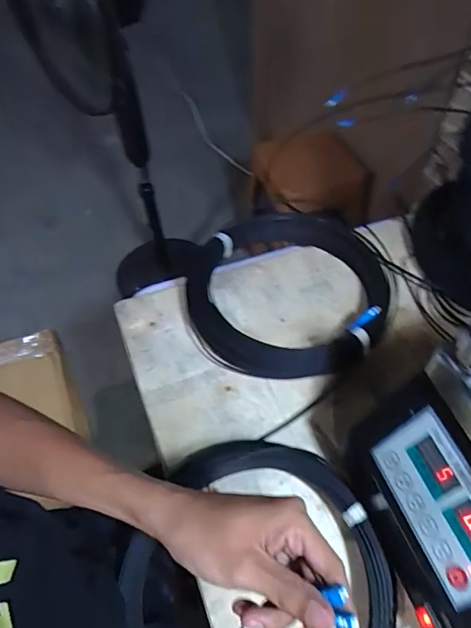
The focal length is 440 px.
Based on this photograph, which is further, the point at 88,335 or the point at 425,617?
the point at 88,335

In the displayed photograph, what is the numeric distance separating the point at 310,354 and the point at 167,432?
212 millimetres

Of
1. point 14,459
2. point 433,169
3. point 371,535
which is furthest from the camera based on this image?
point 433,169

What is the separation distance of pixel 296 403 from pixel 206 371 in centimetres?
13.5

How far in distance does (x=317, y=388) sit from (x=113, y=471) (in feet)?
1.089

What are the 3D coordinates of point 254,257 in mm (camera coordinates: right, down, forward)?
(37, -97, 781)

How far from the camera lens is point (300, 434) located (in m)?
0.562

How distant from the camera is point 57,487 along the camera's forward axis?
356 mm

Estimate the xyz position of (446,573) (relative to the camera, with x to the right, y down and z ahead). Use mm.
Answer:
(186, 230, 360)

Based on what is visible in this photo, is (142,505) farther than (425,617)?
No

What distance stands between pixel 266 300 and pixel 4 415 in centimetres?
40.4

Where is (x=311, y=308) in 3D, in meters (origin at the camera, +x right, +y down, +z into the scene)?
(0.123, -0.007, 0.691)

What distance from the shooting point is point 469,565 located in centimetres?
34.4

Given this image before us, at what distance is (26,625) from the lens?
0.985 feet

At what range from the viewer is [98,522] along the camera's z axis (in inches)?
19.46

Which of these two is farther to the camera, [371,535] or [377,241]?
[377,241]

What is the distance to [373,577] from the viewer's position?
434 millimetres

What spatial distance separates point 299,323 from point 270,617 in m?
0.444

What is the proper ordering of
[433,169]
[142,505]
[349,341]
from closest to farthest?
[142,505] → [349,341] → [433,169]

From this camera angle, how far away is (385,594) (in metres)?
0.420

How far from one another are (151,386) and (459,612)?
432 millimetres

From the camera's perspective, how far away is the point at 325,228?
763mm

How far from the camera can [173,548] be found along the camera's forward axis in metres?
0.295
